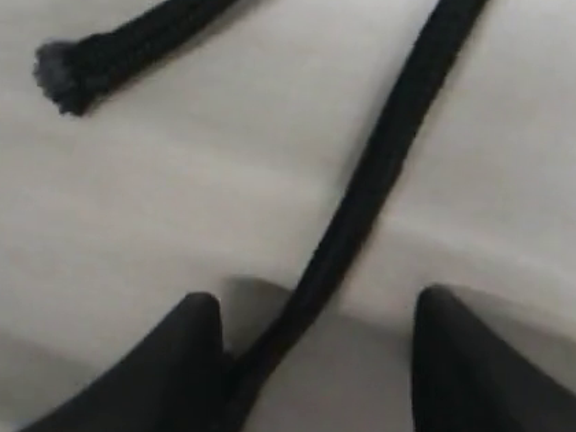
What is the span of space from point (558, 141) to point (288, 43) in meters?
0.050

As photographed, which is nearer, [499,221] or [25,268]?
[499,221]

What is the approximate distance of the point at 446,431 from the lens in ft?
0.324

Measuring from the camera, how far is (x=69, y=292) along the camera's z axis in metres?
0.147

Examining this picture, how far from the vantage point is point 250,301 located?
13.5 cm

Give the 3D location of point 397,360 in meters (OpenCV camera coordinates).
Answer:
(0.021, 0.027, 0.130)

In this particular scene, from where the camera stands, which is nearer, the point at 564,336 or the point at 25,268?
the point at 564,336

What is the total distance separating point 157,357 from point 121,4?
0.235 feet

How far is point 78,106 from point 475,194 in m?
0.078

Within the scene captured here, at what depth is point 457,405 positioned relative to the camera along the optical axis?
93mm

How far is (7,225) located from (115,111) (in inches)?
1.45

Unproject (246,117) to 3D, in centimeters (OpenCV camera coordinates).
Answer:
(-0.8, -1.9, 12.7)

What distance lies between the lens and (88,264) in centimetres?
14.4

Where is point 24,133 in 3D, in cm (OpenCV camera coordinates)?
(-5.5, -1.7, 14.1)

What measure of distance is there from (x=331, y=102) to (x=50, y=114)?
0.193 ft

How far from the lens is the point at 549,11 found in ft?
0.359

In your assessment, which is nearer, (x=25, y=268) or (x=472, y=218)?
(x=472, y=218)

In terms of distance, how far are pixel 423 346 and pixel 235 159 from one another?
0.161 ft

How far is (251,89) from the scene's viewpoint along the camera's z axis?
0.413 ft

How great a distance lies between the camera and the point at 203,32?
126 mm

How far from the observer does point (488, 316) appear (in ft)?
0.404
